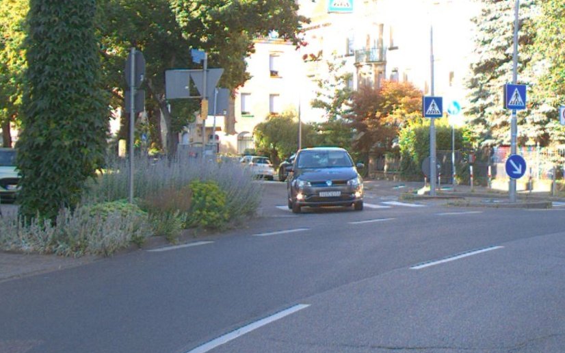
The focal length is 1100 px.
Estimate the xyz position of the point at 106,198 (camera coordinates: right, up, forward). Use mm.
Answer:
(-2617, -315, 16897)

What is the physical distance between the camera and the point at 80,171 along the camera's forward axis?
16.3 m

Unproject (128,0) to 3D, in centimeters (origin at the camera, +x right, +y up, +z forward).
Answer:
(-495, 543, 3616)

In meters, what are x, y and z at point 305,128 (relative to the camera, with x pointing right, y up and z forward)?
(1.61, 3.14, 76.99)

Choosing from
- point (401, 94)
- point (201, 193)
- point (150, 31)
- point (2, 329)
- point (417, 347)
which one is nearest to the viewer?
point (417, 347)

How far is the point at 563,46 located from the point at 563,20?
110cm

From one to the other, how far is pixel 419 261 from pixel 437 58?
52985mm

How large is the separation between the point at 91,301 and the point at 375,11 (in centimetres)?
6825

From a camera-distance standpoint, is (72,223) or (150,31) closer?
(72,223)

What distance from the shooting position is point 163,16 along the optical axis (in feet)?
128

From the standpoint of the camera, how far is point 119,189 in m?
19.5

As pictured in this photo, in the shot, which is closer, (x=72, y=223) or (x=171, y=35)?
(x=72, y=223)

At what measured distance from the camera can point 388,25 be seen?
7452cm

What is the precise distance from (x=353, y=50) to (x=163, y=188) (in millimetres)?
62191

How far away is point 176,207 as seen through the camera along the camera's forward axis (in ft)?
58.5

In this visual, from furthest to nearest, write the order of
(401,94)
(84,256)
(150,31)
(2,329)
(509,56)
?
1. (401,94)
2. (509,56)
3. (150,31)
4. (84,256)
5. (2,329)

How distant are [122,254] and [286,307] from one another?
5767 millimetres

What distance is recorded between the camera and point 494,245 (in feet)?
49.5

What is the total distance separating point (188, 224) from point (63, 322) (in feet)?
30.5

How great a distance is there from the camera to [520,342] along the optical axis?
8044 millimetres

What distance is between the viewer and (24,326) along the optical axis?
9.10m

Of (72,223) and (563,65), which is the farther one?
(563,65)

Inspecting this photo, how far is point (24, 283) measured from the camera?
12.1 meters
